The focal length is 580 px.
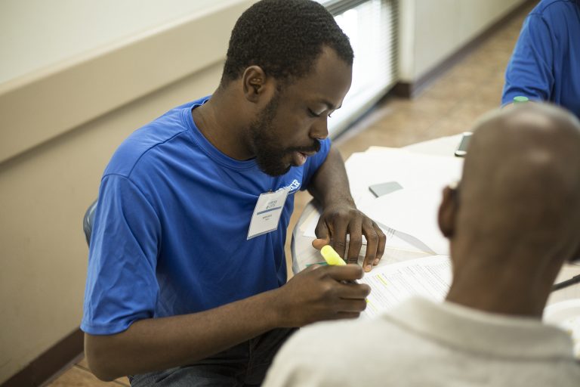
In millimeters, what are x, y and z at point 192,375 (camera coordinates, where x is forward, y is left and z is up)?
(1312, 222, -412)

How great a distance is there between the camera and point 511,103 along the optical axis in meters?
1.92

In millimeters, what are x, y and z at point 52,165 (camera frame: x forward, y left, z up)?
(2027, 833, 99)

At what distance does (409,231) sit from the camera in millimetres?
1466

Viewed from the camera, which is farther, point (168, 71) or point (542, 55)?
point (168, 71)

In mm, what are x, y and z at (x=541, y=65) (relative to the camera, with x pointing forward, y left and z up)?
(1927, -840, 427)

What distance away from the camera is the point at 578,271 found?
1.30m

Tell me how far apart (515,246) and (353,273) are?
0.50 m

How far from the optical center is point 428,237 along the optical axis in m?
1.44

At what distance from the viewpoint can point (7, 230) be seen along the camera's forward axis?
193 cm

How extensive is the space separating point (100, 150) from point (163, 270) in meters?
1.06

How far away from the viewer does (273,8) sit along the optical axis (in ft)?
4.12

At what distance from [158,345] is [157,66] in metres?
1.46

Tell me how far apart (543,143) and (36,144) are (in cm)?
173

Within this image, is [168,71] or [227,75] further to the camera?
[168,71]

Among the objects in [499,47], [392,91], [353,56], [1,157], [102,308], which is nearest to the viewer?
[102,308]

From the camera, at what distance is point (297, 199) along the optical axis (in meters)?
3.27

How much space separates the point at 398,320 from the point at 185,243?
2.39ft

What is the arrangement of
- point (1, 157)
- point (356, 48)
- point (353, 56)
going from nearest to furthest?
1. point (353, 56)
2. point (1, 157)
3. point (356, 48)

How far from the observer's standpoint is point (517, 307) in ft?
2.00

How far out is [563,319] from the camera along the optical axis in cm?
115

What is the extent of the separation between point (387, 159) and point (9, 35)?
1269 mm

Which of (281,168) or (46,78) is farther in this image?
(46,78)
